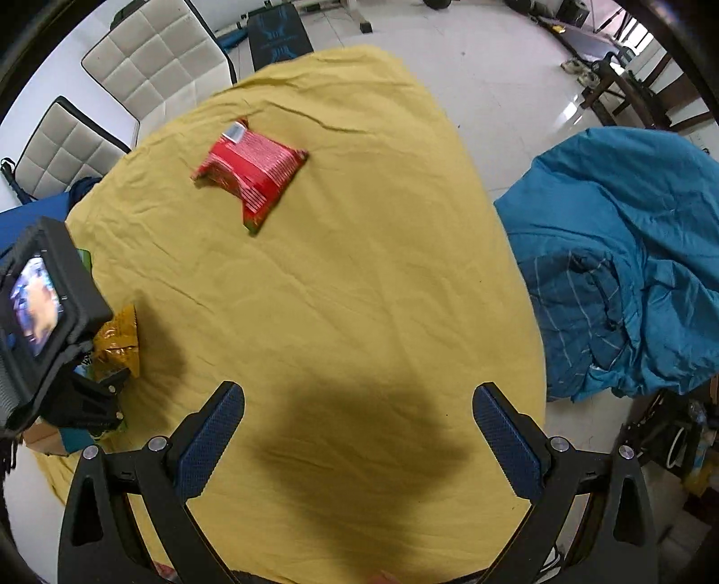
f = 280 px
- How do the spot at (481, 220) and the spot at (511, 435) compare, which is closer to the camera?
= spot at (511, 435)
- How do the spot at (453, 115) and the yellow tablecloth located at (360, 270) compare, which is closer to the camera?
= yellow tablecloth located at (360, 270)
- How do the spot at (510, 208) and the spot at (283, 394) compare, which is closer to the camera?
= spot at (283, 394)
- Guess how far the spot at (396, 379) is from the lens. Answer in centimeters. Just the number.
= 20.5
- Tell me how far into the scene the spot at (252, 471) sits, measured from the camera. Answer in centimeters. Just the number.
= 22.1
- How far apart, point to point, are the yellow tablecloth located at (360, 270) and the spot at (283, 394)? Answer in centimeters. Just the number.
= 11.9
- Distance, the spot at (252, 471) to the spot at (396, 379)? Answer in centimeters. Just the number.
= 16.9
